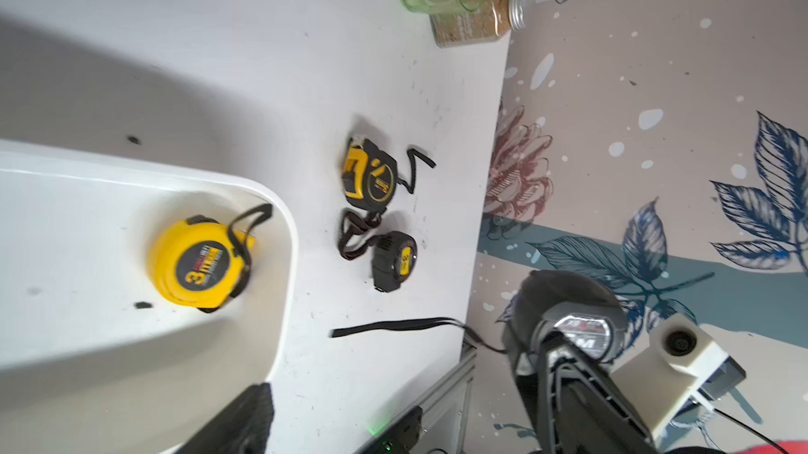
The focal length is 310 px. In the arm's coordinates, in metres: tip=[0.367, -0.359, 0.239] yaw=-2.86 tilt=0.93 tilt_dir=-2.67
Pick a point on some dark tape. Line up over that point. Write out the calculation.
Dark tape: at (393, 260)
Where the gripper would land: (186, 245)
Gap right in the image ≈ 0.195 m
Gap up in the image ≈ -0.078 m
Image right, in the arm's axes = (cos(yaw), sin(yaw)) = (cos(-2.86), sin(-2.86)) = (-0.961, -0.278)
Image up, in the arm's axes = (-sin(yaw), cos(yaw)) = (0.278, -0.961)
Move = gap right · image right + gap up · image up = 0.195 · (-0.961, -0.278) + (-0.078) · (0.278, -0.961) = (-0.209, 0.021) m
Target = tip + move = (0.367, -0.359) + (-0.209, 0.021) = (0.158, -0.338) m
Length of the move = √((-0.209)² + 0.021²) = 0.210 m
Lined up already (within 0.02 m)? 0.210 ≥ 0.02, so no
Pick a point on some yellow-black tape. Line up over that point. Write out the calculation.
Yellow-black tape: at (369, 177)
Where the gripper would land: (186, 245)
Gap right in the image ≈ 0.163 m
Gap up in the image ≈ 0.020 m
Image right, in the arm's axes = (cos(yaw), sin(yaw)) = (cos(-2.86), sin(-2.86)) = (-0.961, -0.278)
Image up, in the arm's axes = (-sin(yaw), cos(yaw)) = (0.278, -0.961)
Move = gap right · image right + gap up · image up = 0.163 · (-0.961, -0.278) + 0.020 · (0.278, -0.961) = (-0.151, -0.065) m
Target = tip + move = (0.367, -0.359) + (-0.151, -0.065) = (0.216, -0.424) m
Length of the move = √((-0.151)² + (-0.065)²) = 0.164 m
Lined up already (within 0.02 m)? 0.164 ≥ 0.02, so no
